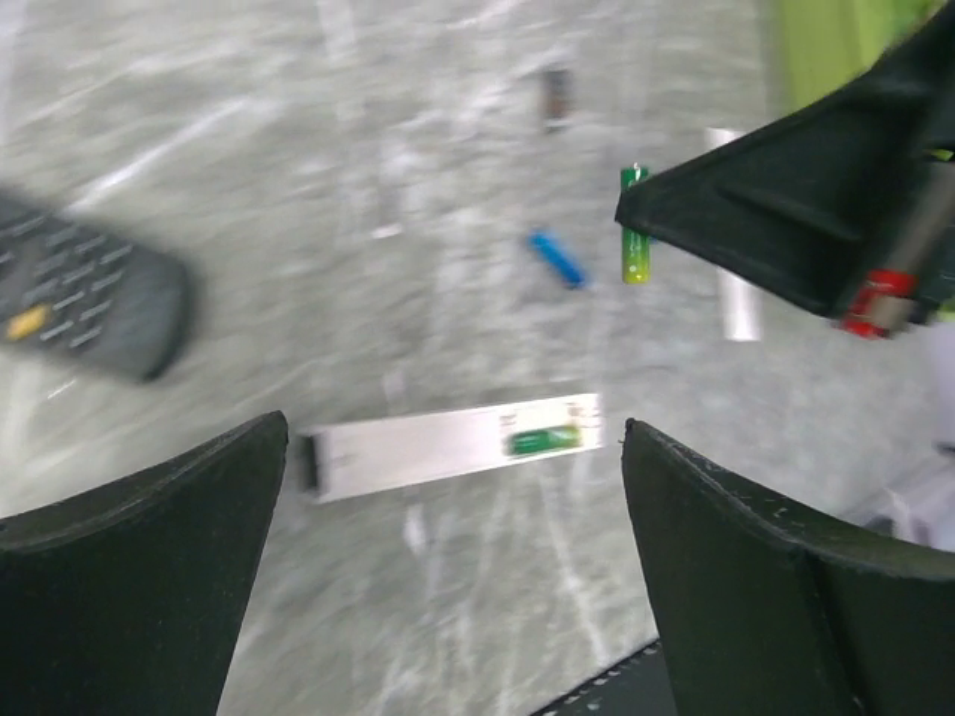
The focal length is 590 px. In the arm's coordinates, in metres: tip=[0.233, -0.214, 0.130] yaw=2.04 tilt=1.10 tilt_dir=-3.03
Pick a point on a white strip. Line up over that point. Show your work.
White strip: at (373, 455)
Going straight down, the gripper lands at: (321, 427)
Error right in the picture ≈ 0.022 m
Error up in the picture ≈ -0.011 m
Picture right, in the arm's axes = (cos(yaw), sin(yaw)) = (cos(2.04), sin(2.04)) = (-0.452, 0.892)
Picture up, in the arm's axes = (-sin(yaw), cos(yaw)) = (-0.892, -0.452)
Move = error right · picture right + error up · picture up = 0.022 · (-0.452, 0.892) + (-0.011) · (-0.892, -0.452) = (0.000, 0.025) m
Goal = tip + move = (0.233, -0.214) + (0.000, 0.025) = (0.233, -0.189) m
Length of the move = √(0.000² + 0.025²) = 0.025 m
Lined up to begin with (within 0.02 m)? 0.025 ≥ 0.02, so no
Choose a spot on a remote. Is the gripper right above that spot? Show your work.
Remote: at (94, 299)
Going straight down, the gripper lands at: (321, 427)
Error right in the picture ≈ -0.078 m
Error up in the picture ≈ 0.041 m
Picture right, in the arm's axes = (cos(yaw), sin(yaw)) = (cos(2.04), sin(2.04)) = (-0.452, 0.892)
Picture up, in the arm's axes = (-sin(yaw), cos(yaw)) = (-0.892, -0.452)
Move = error right · picture right + error up · picture up = -0.078 · (-0.452, 0.892) + 0.041 · (-0.892, -0.452) = (-0.001, -0.088) m
Goal = tip + move = (0.233, -0.214) + (-0.001, -0.088) = (0.232, -0.302) m
Length of the move = √((-0.001)² + (-0.088)²) = 0.088 m
Lined up (within 0.02 m)? 0.088 ≥ 0.02, so no
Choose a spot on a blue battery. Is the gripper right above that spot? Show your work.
Blue battery: at (542, 242)
Going straight down, the gripper lands at: (321, 427)
Error right in the picture ≈ 0.120 m
Error up in the picture ≈ 0.100 m
Picture right, in the arm's axes = (cos(yaw), sin(yaw)) = (cos(2.04), sin(2.04)) = (-0.452, 0.892)
Picture up, in the arm's axes = (-sin(yaw), cos(yaw)) = (-0.892, -0.452)
Move = error right · picture right + error up · picture up = 0.120 · (-0.452, 0.892) + 0.100 · (-0.892, -0.452) = (-0.143, 0.062) m
Goal = tip + move = (0.233, -0.214) + (-0.143, 0.062) = (0.090, -0.152) m
Length of the move = √((-0.143)² + 0.062²) = 0.156 m
Lined up (within 0.02 m)? 0.156 ≥ 0.02, so no
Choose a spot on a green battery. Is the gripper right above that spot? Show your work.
Green battery: at (564, 436)
Going straight down, the gripper lands at: (321, 427)
Error right in the picture ≈ 0.126 m
Error up in the picture ≈ -0.003 m
Picture right, in the arm's axes = (cos(yaw), sin(yaw)) = (cos(2.04), sin(2.04)) = (-0.452, 0.892)
Picture up, in the arm's axes = (-sin(yaw), cos(yaw)) = (-0.892, -0.452)
Move = error right · picture right + error up · picture up = 0.126 · (-0.452, 0.892) + (-0.003) · (-0.892, -0.452) = (-0.054, 0.114) m
Goal = tip + move = (0.233, -0.214) + (-0.054, 0.114) = (0.179, -0.100) m
Length of the move = √((-0.054)² + 0.114²) = 0.126 m
Lined up (within 0.02 m)? 0.126 ≥ 0.02, so no
